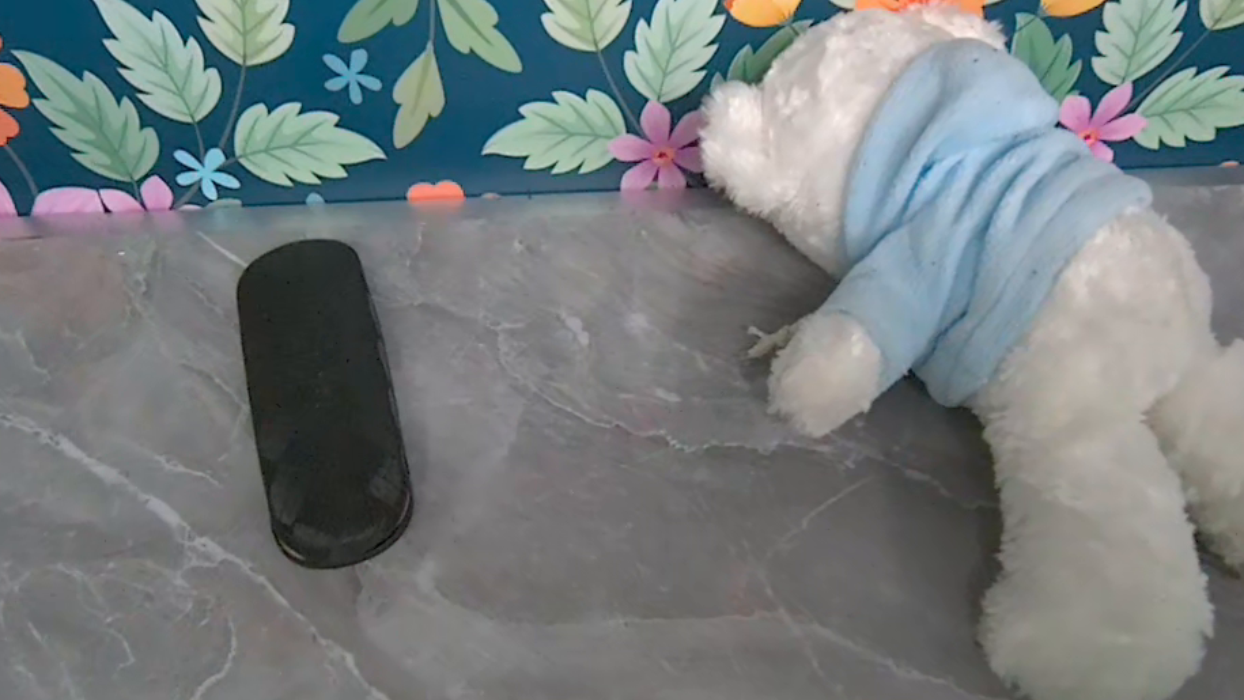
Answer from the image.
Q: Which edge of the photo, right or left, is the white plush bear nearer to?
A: right
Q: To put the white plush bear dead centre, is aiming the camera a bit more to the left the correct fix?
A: no
